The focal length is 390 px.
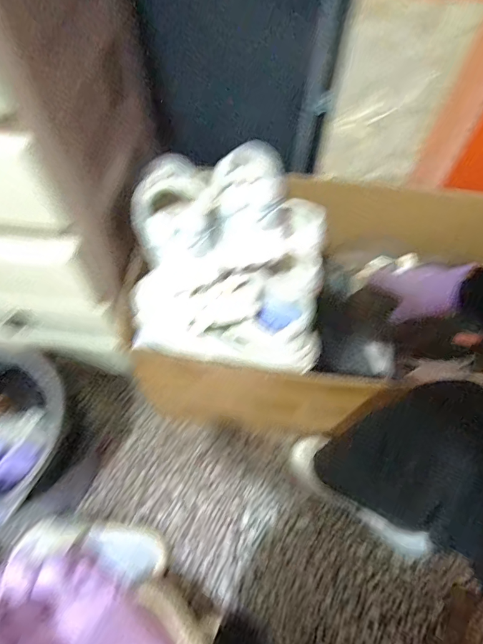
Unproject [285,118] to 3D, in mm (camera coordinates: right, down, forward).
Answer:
(69, -320, 618)

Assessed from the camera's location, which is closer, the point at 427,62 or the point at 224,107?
the point at 427,62

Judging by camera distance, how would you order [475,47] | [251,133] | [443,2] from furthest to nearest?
1. [251,133]
2. [475,47]
3. [443,2]

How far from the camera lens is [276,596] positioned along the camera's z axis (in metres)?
0.618

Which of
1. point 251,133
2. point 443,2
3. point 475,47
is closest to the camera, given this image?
point 443,2

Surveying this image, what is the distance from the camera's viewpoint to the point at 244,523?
682 millimetres

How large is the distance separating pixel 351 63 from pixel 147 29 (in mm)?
279

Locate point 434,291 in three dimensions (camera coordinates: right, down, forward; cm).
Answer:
(25.3, -4.0, 51.6)

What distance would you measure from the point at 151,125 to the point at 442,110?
17.30 inches

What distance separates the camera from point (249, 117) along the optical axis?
0.620 meters

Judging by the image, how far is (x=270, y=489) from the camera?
71.3cm

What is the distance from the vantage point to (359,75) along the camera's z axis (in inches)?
21.89

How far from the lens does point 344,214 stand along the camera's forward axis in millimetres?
706

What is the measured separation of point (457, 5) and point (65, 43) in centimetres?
48.0

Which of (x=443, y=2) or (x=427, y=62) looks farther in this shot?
(x=427, y=62)

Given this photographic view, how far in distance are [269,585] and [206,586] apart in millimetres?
100

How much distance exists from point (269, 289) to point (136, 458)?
0.446 metres

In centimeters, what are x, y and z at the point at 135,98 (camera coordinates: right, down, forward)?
(-15.4, -32.4, 57.1)

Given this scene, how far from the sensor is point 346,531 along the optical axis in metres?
0.679

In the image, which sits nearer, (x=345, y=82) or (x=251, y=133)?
(x=345, y=82)

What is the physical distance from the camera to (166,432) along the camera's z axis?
75.5 cm

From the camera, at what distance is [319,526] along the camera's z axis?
0.679 metres

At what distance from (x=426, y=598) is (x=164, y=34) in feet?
3.101
